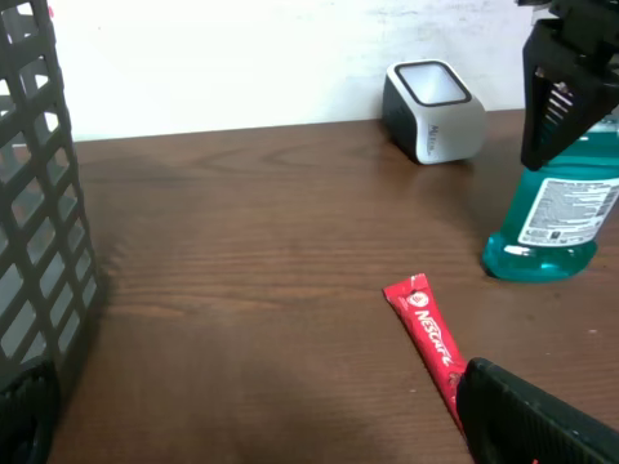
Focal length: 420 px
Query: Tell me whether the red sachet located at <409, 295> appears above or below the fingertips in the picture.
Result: Above.
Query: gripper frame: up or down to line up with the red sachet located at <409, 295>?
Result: Down.
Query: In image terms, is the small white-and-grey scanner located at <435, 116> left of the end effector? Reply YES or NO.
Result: NO.
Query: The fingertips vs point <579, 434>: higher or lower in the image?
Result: Higher.
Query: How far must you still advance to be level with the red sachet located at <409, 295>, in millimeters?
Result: Approx. 190 millimeters.
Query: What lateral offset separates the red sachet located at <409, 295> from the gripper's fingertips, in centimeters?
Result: Right: 11.5 centimeters.
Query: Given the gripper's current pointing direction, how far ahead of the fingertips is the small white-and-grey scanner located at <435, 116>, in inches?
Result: Approx. 15.5 inches.
